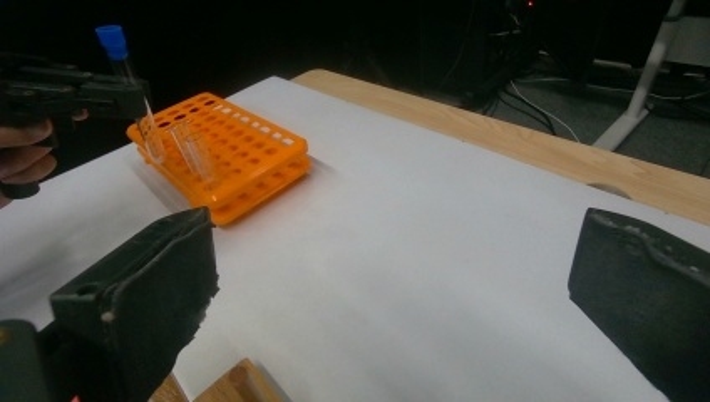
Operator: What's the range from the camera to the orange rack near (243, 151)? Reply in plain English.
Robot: Close to 0.390 m.
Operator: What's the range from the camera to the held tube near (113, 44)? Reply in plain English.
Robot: Close to 0.257 m.
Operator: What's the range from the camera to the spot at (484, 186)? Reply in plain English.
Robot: Close to 0.364 m.
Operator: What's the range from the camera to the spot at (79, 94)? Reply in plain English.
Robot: Close to 0.263 m.
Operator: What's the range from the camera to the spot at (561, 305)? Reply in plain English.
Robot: Close to 0.260 m.
